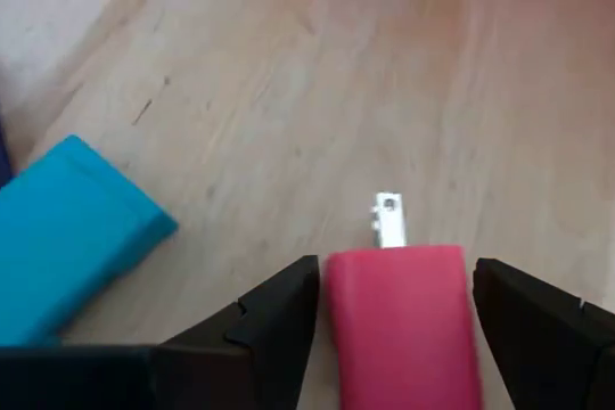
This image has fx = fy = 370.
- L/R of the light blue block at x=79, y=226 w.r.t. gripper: Left
